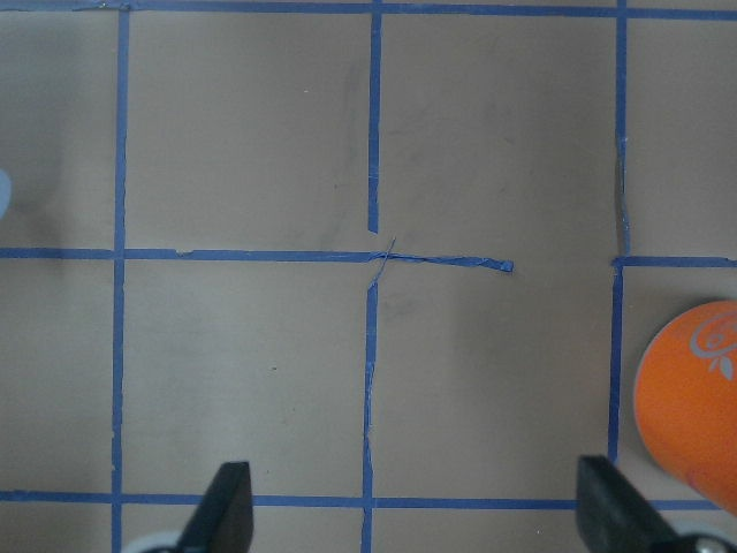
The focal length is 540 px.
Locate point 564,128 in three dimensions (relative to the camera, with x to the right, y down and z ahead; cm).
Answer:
(18.7, -14.4, 51.3)

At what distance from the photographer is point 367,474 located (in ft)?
1.703

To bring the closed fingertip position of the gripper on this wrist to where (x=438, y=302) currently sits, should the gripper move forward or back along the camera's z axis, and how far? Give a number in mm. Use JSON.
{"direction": "forward", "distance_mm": 356}

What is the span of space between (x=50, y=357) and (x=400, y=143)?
39.7 cm

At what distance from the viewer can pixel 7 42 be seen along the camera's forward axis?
20.08 inches

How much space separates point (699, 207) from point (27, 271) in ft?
2.140

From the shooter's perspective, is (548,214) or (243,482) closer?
(243,482)

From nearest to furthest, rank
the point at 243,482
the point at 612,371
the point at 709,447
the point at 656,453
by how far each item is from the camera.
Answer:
the point at 243,482 < the point at 709,447 < the point at 656,453 < the point at 612,371

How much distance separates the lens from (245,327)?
1.694ft

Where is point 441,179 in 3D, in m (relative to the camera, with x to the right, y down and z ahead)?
(0.069, -0.095, 0.514)

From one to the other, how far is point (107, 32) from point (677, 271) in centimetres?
59.4

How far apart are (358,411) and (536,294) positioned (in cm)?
20.6

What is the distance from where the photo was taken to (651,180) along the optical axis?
1.687 feet

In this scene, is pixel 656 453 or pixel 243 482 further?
pixel 656 453

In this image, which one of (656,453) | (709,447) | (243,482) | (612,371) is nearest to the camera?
(243,482)

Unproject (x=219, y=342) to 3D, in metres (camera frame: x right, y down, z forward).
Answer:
(-0.146, 0.062, 0.517)

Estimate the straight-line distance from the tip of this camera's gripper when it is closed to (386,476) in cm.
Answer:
38.3

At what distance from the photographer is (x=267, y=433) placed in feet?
1.701

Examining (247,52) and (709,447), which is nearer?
(709,447)

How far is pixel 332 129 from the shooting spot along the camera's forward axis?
1.682 feet

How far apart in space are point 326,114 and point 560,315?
296mm

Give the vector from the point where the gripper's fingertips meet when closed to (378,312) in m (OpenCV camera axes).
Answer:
(-0.004, -0.025, 0.356)

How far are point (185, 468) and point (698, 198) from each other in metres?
0.561

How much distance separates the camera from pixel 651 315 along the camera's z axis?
1.695 ft

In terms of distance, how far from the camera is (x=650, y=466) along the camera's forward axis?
51.9cm

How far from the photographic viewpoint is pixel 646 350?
503 millimetres

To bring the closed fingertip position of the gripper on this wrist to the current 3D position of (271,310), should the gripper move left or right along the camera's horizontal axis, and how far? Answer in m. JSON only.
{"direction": "left", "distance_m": 0.108}
